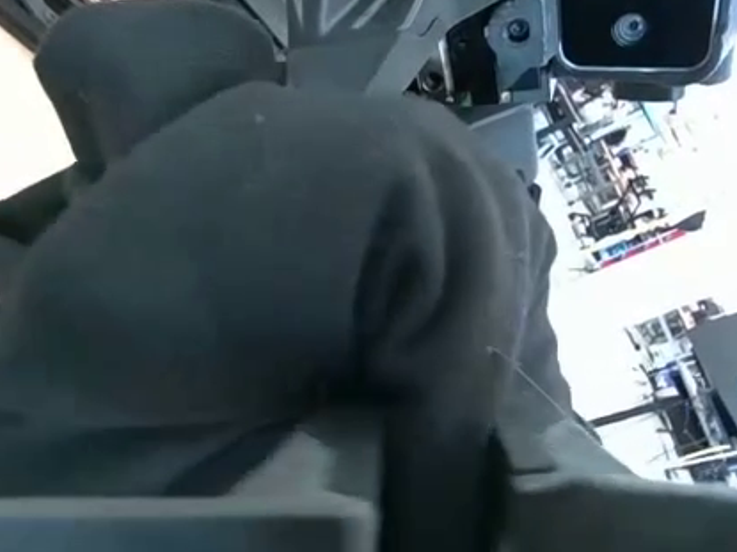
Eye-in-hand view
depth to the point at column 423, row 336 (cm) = 8.4
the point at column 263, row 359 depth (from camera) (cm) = 8.5
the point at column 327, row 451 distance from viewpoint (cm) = 6.8
